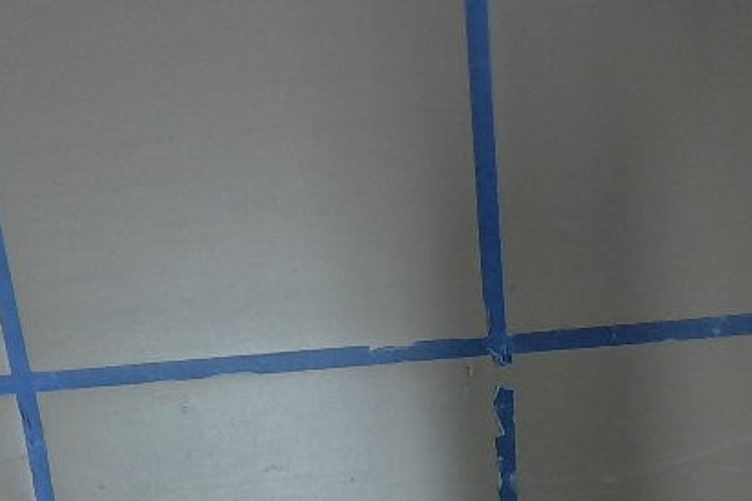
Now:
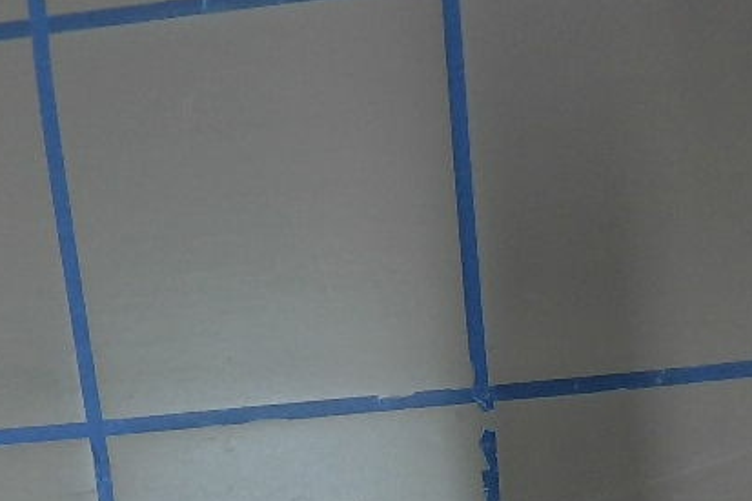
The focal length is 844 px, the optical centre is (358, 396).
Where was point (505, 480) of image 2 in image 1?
[522, 448]
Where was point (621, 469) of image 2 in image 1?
[664, 436]
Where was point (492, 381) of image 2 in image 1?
[510, 330]
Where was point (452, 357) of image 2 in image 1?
[461, 301]
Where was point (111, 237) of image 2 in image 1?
[31, 143]
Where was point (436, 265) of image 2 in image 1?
[443, 182]
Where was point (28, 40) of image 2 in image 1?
out of view
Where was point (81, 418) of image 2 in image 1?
[4, 370]
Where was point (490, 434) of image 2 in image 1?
[507, 393]
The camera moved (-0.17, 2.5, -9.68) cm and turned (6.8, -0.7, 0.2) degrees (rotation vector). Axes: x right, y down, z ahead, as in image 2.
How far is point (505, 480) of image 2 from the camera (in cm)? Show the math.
Match in image 1: (522, 448)
Lens distortion: small
With the camera's turn undone = (522, 448) rotated by (-6.8, 0.7, -0.2) degrees = (536, 549)
Parallax in y = 549 - 480 = 69 px
Pixels from centre = 549 - 396 = 153 px
Depth = (focal length * move down - pixels from centre * move ahead) / parallax = (844 * 2.5 - 153 * (-9.68)) / 69 = (2110 - (-1481.04)) / 69 = 3591.04 / 69 = 52.0 cm
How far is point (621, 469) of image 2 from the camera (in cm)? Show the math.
Match in image 1: (664, 436)
Lens distortion: small
With the camera's turn undone = (664, 436) rotated by (-6.8, 0.7, -0.2) degrees = (680, 537)
Parallax in y = 537 - 469 = 68 px
Pixels from centre = 537 - 396 = 141 px
Depth = (focal length * move down - pixels from centre * move ahead) / parallax = (844 * 2.5 - 141 * (-9.68)) / 68 = (2110 - (-1364.88)) / 68 = 3474.88 / 68 = 51.1 cm
